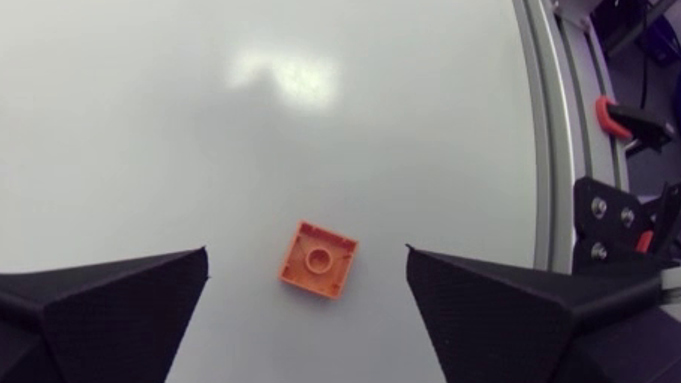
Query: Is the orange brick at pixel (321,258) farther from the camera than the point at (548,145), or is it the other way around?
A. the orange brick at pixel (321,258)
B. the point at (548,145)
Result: B
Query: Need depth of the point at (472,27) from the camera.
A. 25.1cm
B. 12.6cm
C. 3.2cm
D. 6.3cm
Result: A
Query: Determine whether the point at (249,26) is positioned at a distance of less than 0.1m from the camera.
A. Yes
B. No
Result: B
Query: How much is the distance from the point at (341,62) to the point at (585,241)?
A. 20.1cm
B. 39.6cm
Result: A
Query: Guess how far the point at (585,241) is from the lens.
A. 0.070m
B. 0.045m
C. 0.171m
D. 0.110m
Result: C
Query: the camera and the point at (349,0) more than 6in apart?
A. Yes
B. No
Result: A
